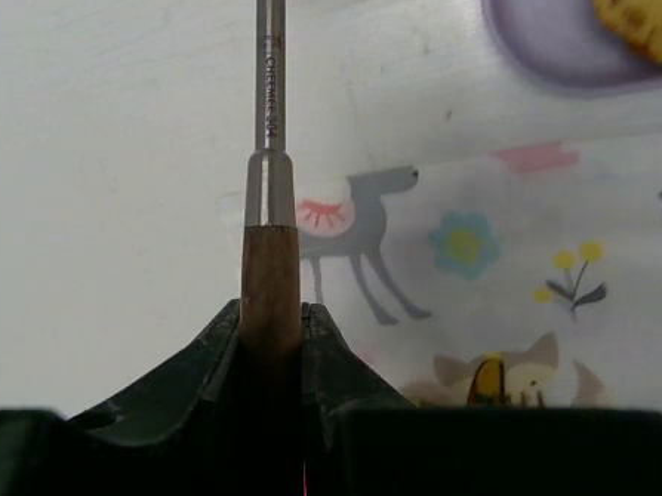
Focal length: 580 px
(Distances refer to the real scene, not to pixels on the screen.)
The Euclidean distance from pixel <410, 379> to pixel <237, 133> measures 5 in.
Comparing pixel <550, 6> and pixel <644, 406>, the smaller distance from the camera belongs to pixel <550, 6>.
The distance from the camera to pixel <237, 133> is 10 in.
